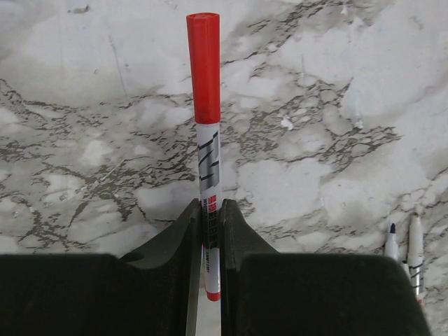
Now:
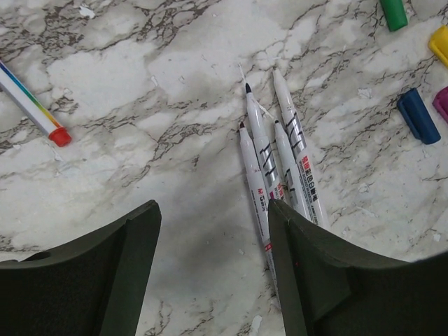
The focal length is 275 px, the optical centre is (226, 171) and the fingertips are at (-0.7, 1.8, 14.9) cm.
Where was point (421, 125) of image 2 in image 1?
out of view
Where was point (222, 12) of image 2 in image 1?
[389, 152]
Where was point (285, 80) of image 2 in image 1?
[422, 227]
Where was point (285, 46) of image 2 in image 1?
[425, 194]
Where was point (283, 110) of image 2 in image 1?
[412, 254]
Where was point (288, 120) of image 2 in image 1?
[414, 264]
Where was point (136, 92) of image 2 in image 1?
[305, 208]
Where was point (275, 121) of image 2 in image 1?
[403, 261]
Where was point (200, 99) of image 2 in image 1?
[351, 226]
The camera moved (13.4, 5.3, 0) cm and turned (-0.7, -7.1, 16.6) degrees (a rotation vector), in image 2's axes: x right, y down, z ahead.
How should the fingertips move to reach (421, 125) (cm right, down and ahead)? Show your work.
Match in image 1: out of view, so can't triangulate
Depth by eye ≈ 19.4 cm
Right of the camera ≈ 14.0 cm
Down from the camera ≈ -3.3 cm
From the fingertips = (right, down, depth) − fingertips = (14.0, -3.3, 19.4) − (-0.7, 1.8, 14.9) = (14.7, -5.1, 4.5) cm
Would closing now pinch that exact spot? no
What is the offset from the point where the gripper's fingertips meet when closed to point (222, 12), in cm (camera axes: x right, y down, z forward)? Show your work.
Match in image 1: (389, 152)
Lens distortion: small
Corrected for the turn = (389, 152) rotated by (0.7, 7.1, -16.6) degrees = (425, 92)
Disparity in x = 425 − 222 = 203 px
Pixels from centre = 425 − 226 = 199 px
Depth = (focal length × move right − pixels from centre × move ahead) ÷ disparity = (275 × 13.4 − 199 × 0) ÷ 203 = (3685 − 0) ÷ 203 = 3685 ÷ 203 = 18.2 cm
Right of the camera = (x − centre x) × depth ÷ focal length = (222 − 226) × 18.2 ÷ 275 = -0.3 cm
Down from the camera = (y − centre y) × depth ÷ focal length = (12 − 171) × 18.2 ÷ 275 = -10.5 cm
From the fingertips = (right, down, depth) − fingertips = (-0.3, -10.5, 18.2) − (-0.7, 1.8, 14.9) = (0.4, -12.3, 3.3) cm
Would closing now pinch that exact spot? no
